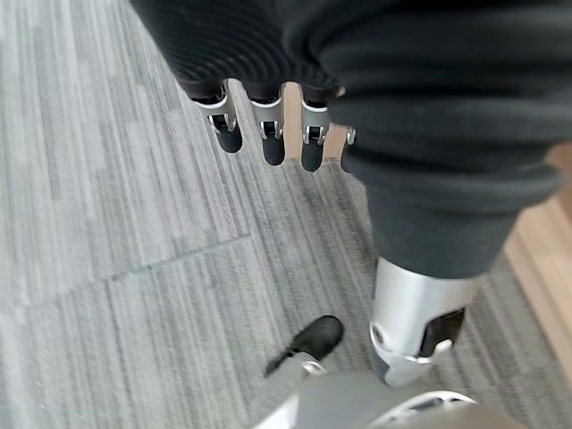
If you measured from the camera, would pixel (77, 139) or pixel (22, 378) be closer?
pixel (22, 378)
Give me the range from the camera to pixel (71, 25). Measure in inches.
31
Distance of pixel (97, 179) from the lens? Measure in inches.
26
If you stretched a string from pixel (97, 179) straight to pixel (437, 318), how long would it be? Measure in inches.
31
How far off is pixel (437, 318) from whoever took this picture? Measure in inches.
3
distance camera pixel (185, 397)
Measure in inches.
22
